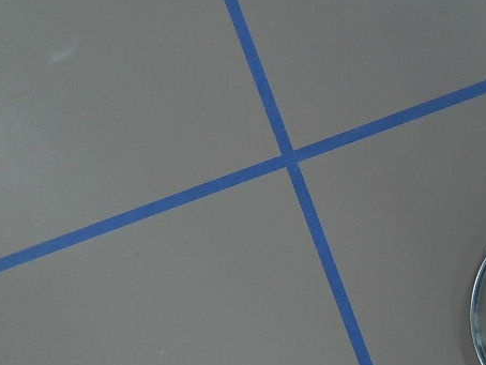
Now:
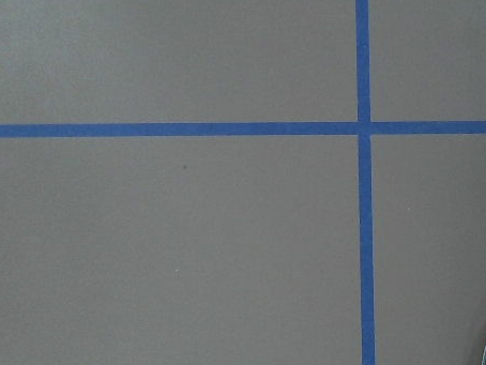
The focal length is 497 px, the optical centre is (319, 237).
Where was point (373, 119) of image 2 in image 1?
[295, 147]
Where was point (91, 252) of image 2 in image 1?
[80, 362]
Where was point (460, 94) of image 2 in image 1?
[367, 95]
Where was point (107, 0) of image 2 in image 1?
[11, 125]
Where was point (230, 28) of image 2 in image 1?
[133, 110]
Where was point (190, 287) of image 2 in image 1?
[181, 362]
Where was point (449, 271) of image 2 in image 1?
[414, 263]
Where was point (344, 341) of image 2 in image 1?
[340, 362]
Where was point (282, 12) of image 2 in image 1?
[175, 78]
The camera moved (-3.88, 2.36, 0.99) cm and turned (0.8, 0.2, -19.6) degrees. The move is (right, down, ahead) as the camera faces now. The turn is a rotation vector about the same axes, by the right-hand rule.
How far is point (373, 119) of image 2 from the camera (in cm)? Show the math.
Match in image 1: (295, 147)
Lens distortion: small
Without the rotation = (295, 147) rotated by (-0.8, -0.2, 19.6) degrees = (324, 151)
Shift in x = 324 − 373 = -49 px
Pixels from centre = 324 − 319 = 5 px
Depth = (focal length × move right − pixels from centre × move ahead) / shift = (497 × (-3.88) − 5 × 0.99) / (-49) = (-1928.36 − 4.95) / (-49) = -1933.31 / (-49) = 39.5 cm
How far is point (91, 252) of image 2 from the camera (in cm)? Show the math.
Match in image 1: (80, 362)
Lens distortion: small
Without the rotation = (80, 362) rotated by (-0.8, -0.2, 19.6) degrees = (48, 281)
Shift in x = 48 − 91 = -43 px
Pixels from centre = 48 − 319 = -271 px
Depth = (focal length × move right − pixels from centre × move ahead) / shift = (497 × (-3.88) − (-271) × 0.99) / (-43) = (-1928.36 − (-268.29)) / (-43) = -1660.07 / (-43) = 38.6 cm
